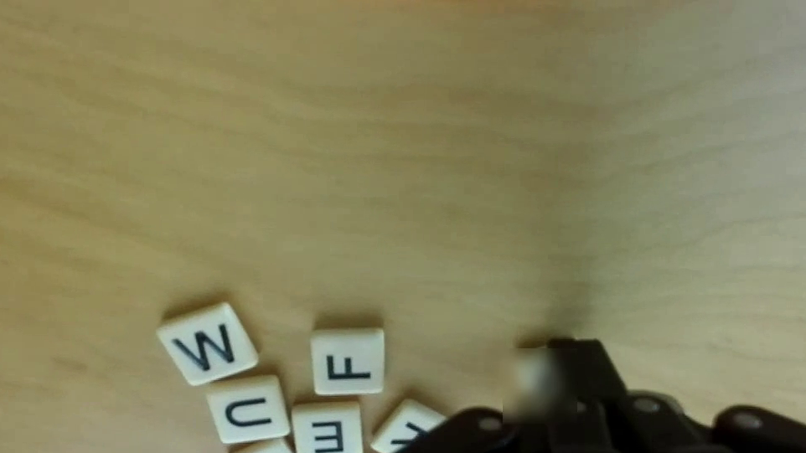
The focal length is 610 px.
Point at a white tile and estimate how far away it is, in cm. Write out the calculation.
Pixel: (205, 340)
Edge pixels: (171, 357), (245, 332)
Size in pixels = √((245 - 171)² + (357 - 332)²) = 78 px
Real size ≈ 1.9 cm
Distance from the camera = focal length · real size / size in pixels = 610 · 1.9 / 78 = 14.9 cm
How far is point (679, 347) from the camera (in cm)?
17.9
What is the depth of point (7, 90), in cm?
12.5
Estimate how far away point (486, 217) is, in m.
0.152
